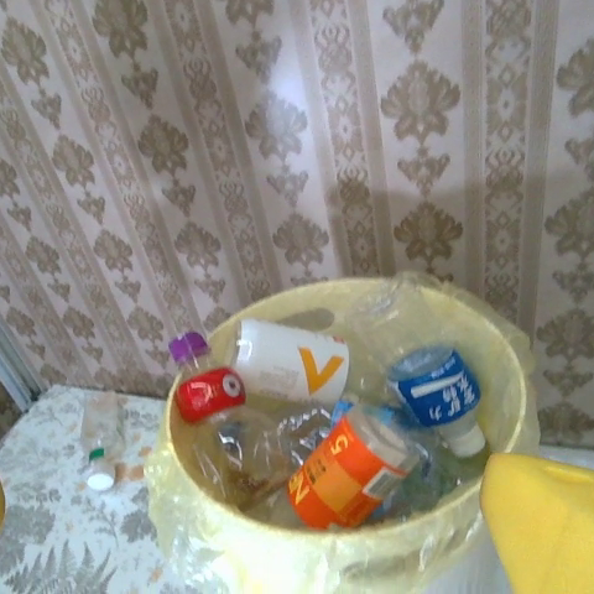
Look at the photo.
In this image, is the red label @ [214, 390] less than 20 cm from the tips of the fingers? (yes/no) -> no
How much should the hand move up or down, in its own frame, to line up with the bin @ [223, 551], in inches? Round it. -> The TCP, moving up or down in the gripper frame to center on the bin @ [223, 551], needs to go 7 in down.
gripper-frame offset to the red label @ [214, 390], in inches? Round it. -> Shift 1 in left, 6 in down and 9 in forward.
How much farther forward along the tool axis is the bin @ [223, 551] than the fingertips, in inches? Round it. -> Close to 5 in.
